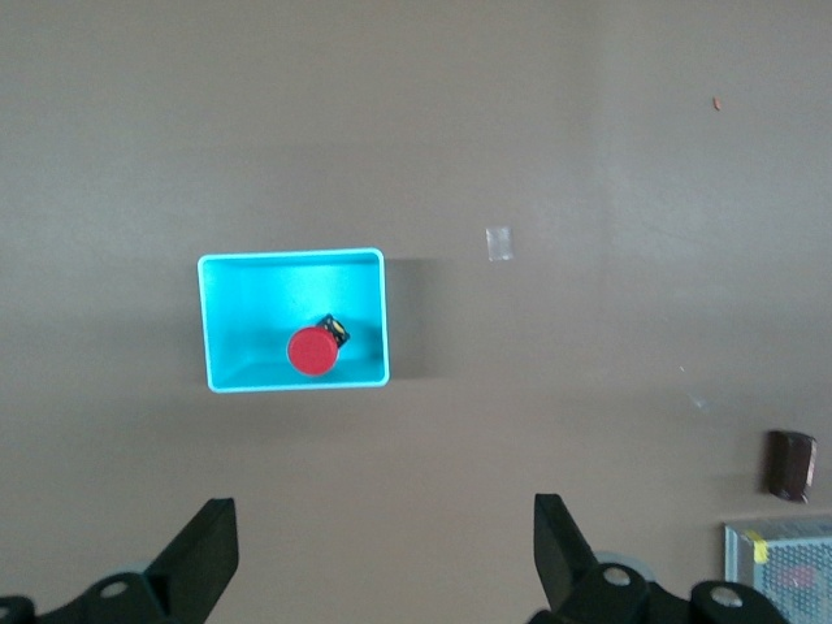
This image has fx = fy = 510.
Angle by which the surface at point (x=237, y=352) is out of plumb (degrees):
7
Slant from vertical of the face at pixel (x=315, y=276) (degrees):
89
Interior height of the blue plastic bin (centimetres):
6.9
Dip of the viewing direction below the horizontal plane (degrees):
84
